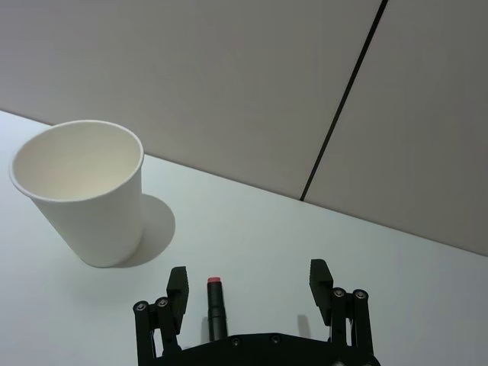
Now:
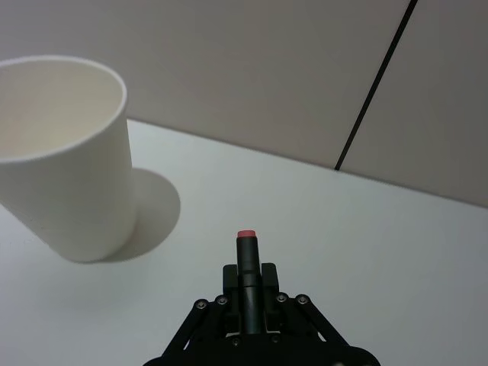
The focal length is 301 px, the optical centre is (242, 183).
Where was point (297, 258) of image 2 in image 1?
[263, 270]
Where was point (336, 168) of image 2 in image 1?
[301, 199]
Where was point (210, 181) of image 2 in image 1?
[200, 206]
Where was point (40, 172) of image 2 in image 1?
[87, 209]
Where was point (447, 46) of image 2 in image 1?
[372, 122]
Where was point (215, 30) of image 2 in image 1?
[207, 97]
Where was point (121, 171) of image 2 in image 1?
[135, 204]
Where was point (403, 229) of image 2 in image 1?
[348, 250]
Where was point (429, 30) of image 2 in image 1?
[359, 111]
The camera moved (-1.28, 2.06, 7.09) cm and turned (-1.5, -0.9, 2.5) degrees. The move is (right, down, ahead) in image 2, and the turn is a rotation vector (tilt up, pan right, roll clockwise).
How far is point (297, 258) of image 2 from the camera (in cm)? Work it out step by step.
In image 1: (263, 270)
Lens distortion: small
Without the rotation = (263, 270) rotated by (1.5, 0.9, -2.5) degrees = (271, 261)
Parallax in x = 271 - 297 = -26 px
Pixels from centre = 271 - 242 = 29 px
Depth = (focal length * move right - pixels from centre * move ahead) / parallax = (301 * (-1.28) - 29 * 7.09) / (-26) = (-385.28 - 205.61) / (-26) = -590.89 / (-26) = 22.7 cm
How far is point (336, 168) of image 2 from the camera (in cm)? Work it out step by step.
In image 1: (301, 199)
Lens distortion: small
Without the rotation = (301, 199) rotated by (1.5, 0.9, -2.5) degrees = (306, 188)
Parallax in x = 306 - 336 = -30 px
Pixels from centre = 306 - 242 = 64 px
Depth = (focal length * move right - pixels from centre * move ahead) / parallax = (301 * (-1.28) - 64 * 7.09) / (-30) = (-385.28 - 453.76) / (-30) = -839.04 / (-30) = 28.0 cm
